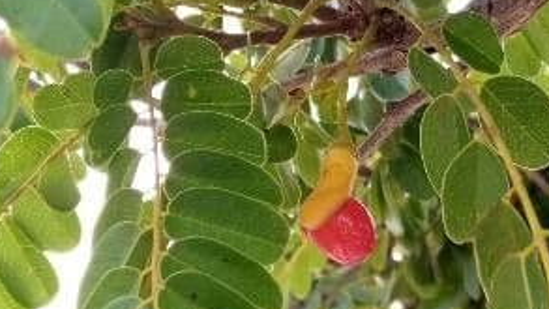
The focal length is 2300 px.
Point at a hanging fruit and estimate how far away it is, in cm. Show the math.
Location: (338, 210)
Edge pixels: (332, 147), (345, 264)
Span in the image = sqrt((345 - 332)**2 + (264 - 147)**2) = 118 px
True span ~ 2.5 cm
Distance = focal length * true span / span in the image = 2300 * 2.5 / 118 = 48.7 cm
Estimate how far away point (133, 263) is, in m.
0.445
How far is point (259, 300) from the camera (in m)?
0.445
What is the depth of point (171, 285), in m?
0.437
